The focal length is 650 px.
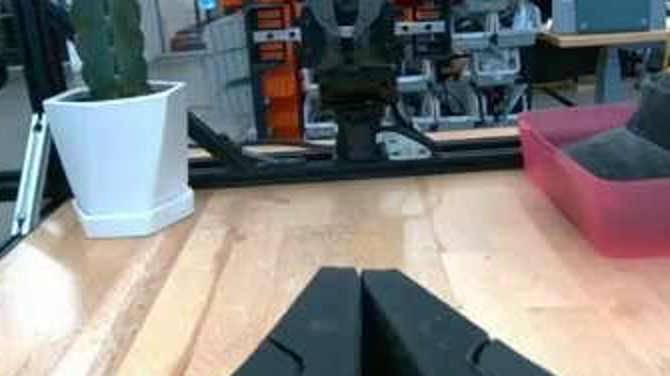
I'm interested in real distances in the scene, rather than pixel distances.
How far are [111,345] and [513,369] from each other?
0.432 m

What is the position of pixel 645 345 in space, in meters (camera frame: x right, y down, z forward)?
(0.194, 0.099, 0.426)

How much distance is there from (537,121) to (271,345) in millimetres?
702

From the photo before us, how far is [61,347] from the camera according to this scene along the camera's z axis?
454 millimetres

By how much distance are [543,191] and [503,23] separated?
1.687 metres

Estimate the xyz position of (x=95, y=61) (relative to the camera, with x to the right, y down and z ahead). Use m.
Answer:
(-0.229, -0.121, 0.605)

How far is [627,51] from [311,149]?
223.5 centimetres

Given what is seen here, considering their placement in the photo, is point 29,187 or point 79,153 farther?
point 29,187

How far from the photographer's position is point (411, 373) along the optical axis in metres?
0.076

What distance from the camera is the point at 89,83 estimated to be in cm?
61.3

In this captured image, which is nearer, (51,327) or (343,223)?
(51,327)

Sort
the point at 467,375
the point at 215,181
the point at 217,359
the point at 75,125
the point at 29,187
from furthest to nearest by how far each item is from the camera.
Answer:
the point at 215,181 > the point at 29,187 > the point at 75,125 > the point at 217,359 > the point at 467,375

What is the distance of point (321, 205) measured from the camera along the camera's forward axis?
690 mm

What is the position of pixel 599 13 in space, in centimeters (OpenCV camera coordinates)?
(85.3, -57.0, 216.6)

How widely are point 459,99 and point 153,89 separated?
1.830 metres

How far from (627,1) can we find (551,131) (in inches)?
65.58

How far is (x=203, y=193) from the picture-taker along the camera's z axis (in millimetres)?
756

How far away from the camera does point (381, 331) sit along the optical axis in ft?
0.288

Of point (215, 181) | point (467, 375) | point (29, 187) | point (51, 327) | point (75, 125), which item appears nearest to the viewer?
point (467, 375)

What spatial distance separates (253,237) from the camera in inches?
24.55

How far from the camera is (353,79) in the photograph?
0.725 m

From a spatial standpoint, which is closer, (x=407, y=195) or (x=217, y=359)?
(x=217, y=359)

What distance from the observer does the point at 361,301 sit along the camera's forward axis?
0.091 meters
